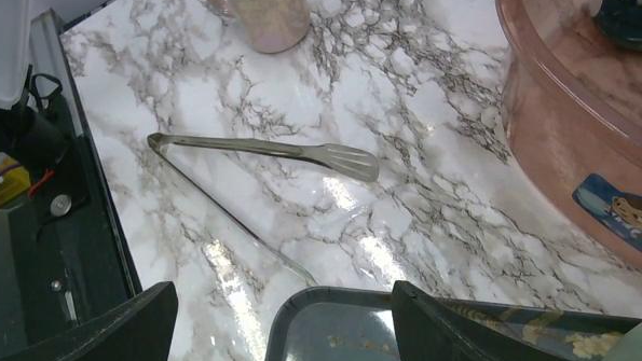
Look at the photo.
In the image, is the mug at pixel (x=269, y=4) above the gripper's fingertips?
yes

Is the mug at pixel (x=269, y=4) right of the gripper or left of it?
left

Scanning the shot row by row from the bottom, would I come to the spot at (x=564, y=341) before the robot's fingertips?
yes

